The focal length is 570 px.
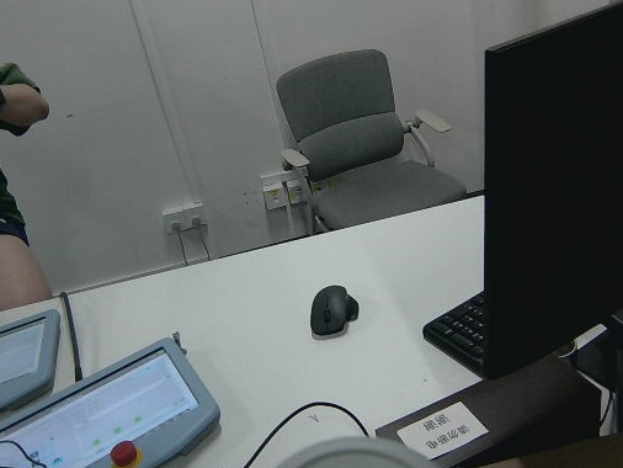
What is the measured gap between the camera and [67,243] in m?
2.411

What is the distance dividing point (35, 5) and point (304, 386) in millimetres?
1839

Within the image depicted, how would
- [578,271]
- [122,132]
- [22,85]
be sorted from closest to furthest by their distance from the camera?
[578,271] < [22,85] < [122,132]

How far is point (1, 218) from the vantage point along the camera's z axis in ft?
4.588

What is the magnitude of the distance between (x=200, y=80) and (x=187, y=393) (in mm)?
1640

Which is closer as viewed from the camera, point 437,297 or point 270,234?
point 437,297

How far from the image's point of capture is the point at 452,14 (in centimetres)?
221.1

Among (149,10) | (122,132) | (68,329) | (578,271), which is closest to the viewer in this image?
(578,271)

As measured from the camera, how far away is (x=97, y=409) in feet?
2.573

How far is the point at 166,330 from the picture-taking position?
967 millimetres

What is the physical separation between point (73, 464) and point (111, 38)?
5.722 feet

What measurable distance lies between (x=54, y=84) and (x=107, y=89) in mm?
189

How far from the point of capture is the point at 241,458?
69.9 centimetres

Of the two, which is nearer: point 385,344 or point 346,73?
point 385,344

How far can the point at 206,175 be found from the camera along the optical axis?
2.349m

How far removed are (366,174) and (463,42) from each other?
67.8cm

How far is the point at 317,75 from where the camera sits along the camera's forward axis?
204.5 centimetres

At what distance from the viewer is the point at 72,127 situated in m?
2.189

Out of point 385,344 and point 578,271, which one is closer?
point 578,271

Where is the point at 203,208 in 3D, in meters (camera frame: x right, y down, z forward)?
(-0.455, -0.107, 2.404)

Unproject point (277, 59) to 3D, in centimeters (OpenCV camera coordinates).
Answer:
(-13.1, -67.3, 218.7)

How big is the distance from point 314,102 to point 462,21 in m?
0.699

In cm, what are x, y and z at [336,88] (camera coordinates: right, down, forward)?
(9.3, -53.7, 208.7)
